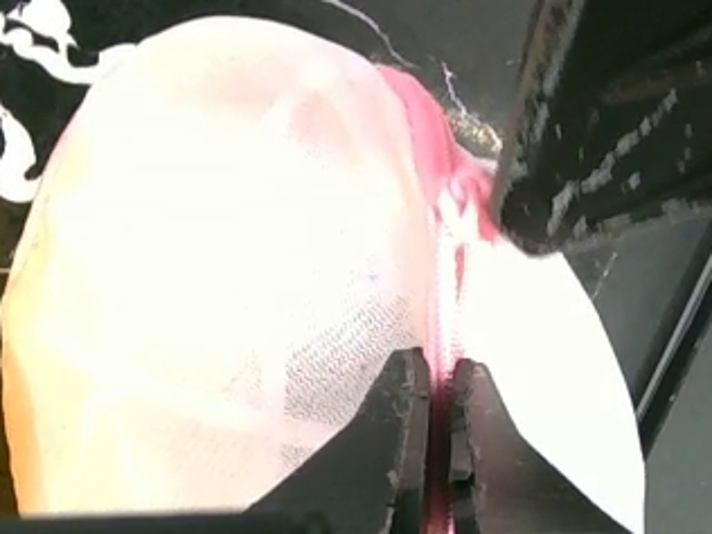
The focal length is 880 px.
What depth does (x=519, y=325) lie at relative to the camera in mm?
172

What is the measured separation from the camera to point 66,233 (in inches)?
7.90

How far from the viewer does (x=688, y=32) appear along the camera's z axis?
0.310 ft

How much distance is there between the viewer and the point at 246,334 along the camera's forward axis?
0.543 ft

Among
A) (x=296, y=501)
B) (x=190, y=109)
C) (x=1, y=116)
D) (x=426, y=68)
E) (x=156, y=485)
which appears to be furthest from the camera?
(x=426, y=68)

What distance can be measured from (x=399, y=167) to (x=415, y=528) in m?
0.09

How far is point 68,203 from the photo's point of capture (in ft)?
0.67

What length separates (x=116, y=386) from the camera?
0.18 m

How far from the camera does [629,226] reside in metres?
0.12

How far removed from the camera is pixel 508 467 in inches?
3.67

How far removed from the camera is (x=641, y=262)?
31.3 cm

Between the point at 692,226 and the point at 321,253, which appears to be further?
the point at 692,226

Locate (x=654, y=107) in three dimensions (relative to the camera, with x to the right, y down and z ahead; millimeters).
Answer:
(37, -20, 105)

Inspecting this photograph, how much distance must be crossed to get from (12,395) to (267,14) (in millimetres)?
149

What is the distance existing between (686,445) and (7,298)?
22.2 cm

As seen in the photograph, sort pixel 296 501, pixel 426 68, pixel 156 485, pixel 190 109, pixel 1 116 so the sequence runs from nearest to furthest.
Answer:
1. pixel 296 501
2. pixel 156 485
3. pixel 190 109
4. pixel 1 116
5. pixel 426 68

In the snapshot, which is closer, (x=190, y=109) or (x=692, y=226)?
(x=190, y=109)

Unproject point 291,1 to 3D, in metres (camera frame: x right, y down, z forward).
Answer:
(-0.021, -0.089, 0.297)

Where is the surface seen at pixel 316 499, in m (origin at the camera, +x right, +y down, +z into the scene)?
(-0.004, 0.023, 0.086)

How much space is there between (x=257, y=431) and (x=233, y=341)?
0.059ft

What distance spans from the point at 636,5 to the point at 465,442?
5.3 cm

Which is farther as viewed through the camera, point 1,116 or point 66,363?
point 1,116

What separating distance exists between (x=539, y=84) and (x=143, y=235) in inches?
4.11
